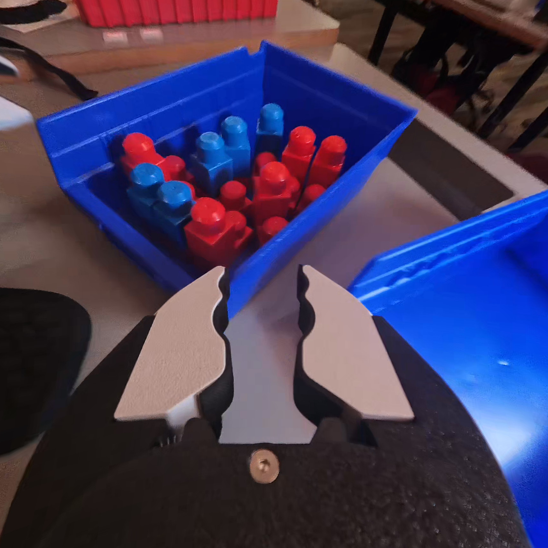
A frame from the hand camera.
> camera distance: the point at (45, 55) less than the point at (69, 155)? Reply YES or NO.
NO
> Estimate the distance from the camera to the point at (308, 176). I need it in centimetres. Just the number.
29.4
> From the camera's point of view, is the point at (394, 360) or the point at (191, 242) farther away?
point at (191, 242)
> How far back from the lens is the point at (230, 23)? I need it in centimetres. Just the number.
55.8
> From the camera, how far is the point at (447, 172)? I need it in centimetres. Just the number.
41.3
